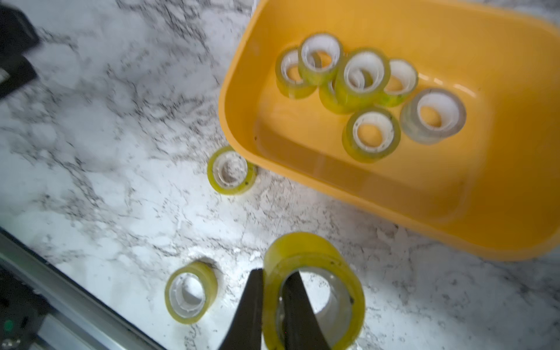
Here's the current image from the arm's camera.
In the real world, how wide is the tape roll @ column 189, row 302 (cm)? 4.6cm or so.
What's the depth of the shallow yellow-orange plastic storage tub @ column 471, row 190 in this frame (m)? Its depth is about 0.182m.
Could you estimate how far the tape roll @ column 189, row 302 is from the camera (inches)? Around 7.6in.
